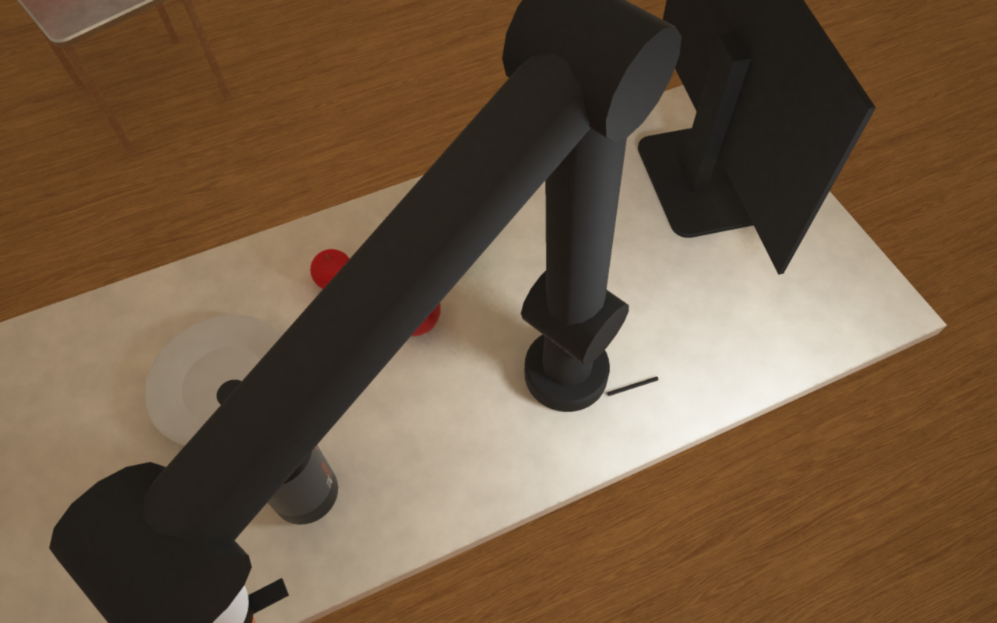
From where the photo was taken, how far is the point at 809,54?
35.01 inches

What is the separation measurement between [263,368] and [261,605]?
0.886 ft

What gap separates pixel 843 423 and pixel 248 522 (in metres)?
1.89

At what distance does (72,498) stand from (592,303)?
0.74 metres

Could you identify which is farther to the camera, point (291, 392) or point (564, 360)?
point (564, 360)

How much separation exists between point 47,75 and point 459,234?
290.2 cm

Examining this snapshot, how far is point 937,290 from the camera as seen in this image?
2273mm

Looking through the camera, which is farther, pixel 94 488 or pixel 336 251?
pixel 336 251

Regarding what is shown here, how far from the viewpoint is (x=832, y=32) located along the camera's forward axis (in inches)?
112.69

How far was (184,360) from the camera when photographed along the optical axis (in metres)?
1.11

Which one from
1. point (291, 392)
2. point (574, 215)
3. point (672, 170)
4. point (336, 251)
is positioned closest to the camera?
point (291, 392)

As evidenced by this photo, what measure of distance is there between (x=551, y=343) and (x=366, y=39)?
2252 millimetres

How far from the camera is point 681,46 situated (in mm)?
1241

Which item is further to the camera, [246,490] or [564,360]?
[564,360]

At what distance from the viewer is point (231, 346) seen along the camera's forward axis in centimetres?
112.2

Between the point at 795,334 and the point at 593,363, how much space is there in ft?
1.03

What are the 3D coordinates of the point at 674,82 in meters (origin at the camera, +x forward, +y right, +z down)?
(2.735, 0.630, -0.820)

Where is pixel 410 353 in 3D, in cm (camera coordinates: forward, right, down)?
(111.7, -12.8, 6.2)

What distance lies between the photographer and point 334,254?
3.739 ft

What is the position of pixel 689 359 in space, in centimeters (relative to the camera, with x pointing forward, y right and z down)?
(110.6, 27.8, 7.0)

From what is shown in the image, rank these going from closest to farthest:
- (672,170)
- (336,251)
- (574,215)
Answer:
(574,215), (336,251), (672,170)

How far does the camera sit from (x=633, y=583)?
73.02 inches

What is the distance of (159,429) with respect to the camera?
1.04 meters
